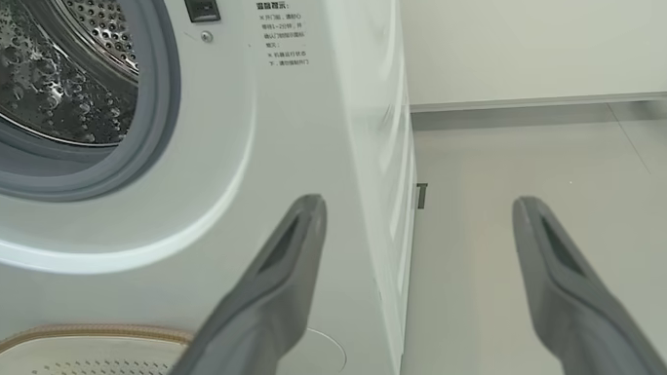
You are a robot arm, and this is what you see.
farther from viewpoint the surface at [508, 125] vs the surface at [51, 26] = surface at [508, 125]
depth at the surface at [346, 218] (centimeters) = 40
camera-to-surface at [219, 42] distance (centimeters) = 34
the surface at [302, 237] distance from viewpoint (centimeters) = 9
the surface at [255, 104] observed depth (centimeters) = 35
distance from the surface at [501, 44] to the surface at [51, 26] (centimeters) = 71
